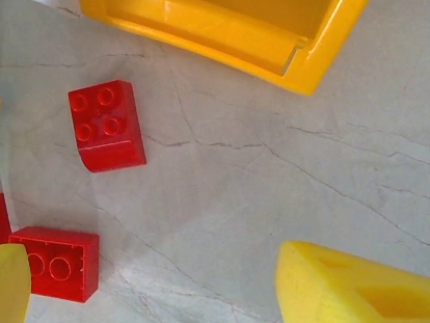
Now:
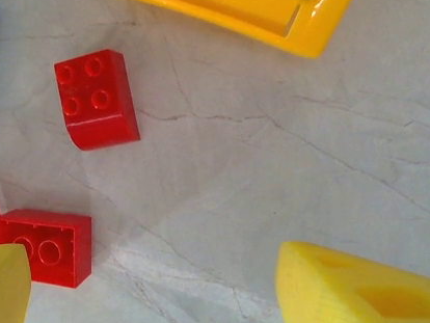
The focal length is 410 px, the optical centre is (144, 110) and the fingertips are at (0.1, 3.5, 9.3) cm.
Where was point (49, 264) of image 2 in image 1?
[59, 279]
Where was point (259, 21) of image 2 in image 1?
[258, 61]
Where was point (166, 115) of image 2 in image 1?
[171, 142]
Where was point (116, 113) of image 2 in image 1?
[125, 139]
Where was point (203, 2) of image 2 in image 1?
[208, 42]
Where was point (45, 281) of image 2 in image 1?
[54, 296]
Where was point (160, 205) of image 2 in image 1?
[164, 225]
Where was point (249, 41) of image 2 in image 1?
[250, 77]
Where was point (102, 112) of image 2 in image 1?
[112, 138]
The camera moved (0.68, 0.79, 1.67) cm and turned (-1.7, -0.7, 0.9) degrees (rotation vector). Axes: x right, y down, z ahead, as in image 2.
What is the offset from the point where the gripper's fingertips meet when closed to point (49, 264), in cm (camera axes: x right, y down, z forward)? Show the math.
In image 1: (59, 279)
Lens distortion: small
With the camera's turn undone = (59, 279) rotated by (1.7, 0.7, -0.9) degrees = (68, 266)
Parallax in x = 68 − 49 = 19 px
Pixels from centre = 68 − 144 = -76 px
Depth = (focal length × move right − pixels from centre × move ahead) / parallax = (410 × 0.68 − (-76) × 1.67) / 19 = (278.8 − (-126.92)) / 19 = 405.72 / 19 = 21.4 cm
Right of the camera = (x − centre x) × depth / focal length = (49 − 144) × 21.4 / 410 = -5.0 cm
Down from the camera = (y − centre y) × depth / focal length = (264 − 110) × 21.4 / 410 = 8.0 cm
Offset = (right, down, depth) − fingertips = (-5.0, 8.0, 21.4) − (0.1, 3.5, 9.3) = (-5.1, 4.5, 12.1) cm
Would the fingertips close on that exact spot? no
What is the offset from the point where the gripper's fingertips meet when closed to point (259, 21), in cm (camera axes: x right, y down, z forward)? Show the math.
In image 1: (258, 61)
Lens distortion: small
With the camera's turn undone = (258, 61) rotated by (1.7, 0.7, -0.9) degrees = (263, 47)
Parallax in y = 47 − 21 = 26 px
Pixels from centre = 47 − 110 = -63 px
Depth = (focal length × move down − pixels from centre × move ahead) / parallax = (410 × 0.79 − (-63) × 1.67) / 26 = (323.9 − (-105.21)) / 26 = 429.11 / 26 = 16.5 cm
Right of the camera = (x − centre x) × depth / focal length = (259 − 144) × 16.5 / 410 = 4.6 cm
Down from the camera = (y − centre y) × depth / focal length = (21 − 110) × 16.5 / 410 = -3.6 cm
Offset = (right, down, depth) − fingertips = (4.6, -3.6, 16.5) − (0.1, 3.5, 9.3) = (4.5, -7.1, 7.2) cm
Would the fingertips close on that exact spot? no
